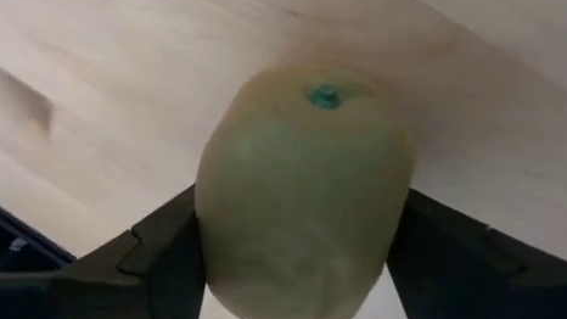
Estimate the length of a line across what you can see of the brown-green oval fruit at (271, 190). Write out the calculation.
True size ≈ 4.2 cm
Edge pixels: (200, 166), (394, 231)
Size in pixels = √((394 - 200)² + (231 - 166)²) = 205 px
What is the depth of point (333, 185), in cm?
7.1
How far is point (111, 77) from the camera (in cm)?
13.3
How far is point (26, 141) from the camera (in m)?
0.172
